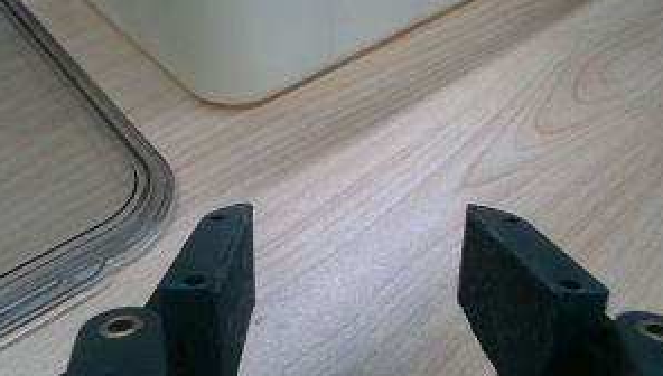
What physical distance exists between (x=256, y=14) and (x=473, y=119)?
96mm

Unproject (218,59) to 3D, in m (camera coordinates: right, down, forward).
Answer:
(-0.043, -0.049, 0.185)

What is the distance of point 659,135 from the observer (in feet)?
0.652

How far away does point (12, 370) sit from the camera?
0.126 m

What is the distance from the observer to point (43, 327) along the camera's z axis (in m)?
0.135

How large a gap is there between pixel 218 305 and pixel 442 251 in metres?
0.100

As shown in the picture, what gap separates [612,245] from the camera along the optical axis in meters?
0.161

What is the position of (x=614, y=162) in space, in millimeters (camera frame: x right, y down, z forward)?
(107, -10, 188)

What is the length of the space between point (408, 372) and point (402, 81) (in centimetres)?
13.3

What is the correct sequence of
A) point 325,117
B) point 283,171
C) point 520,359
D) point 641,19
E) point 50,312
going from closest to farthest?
point 520,359, point 50,312, point 283,171, point 325,117, point 641,19

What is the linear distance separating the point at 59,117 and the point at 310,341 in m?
0.144

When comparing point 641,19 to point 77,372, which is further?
point 641,19

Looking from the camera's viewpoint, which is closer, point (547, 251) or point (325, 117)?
point (547, 251)

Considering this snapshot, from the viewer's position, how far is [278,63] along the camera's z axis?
19.6 cm

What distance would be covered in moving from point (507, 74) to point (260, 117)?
0.371 feet

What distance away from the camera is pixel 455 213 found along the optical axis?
0.169 meters

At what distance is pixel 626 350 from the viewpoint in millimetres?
62

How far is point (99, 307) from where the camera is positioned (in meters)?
0.140

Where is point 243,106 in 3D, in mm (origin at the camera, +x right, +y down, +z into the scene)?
(-38, -34, 207)

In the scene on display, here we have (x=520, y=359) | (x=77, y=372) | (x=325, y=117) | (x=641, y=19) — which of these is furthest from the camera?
(x=641, y=19)

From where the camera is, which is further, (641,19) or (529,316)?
(641,19)

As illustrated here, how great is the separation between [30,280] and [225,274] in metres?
0.101

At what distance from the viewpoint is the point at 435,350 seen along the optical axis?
13.4cm
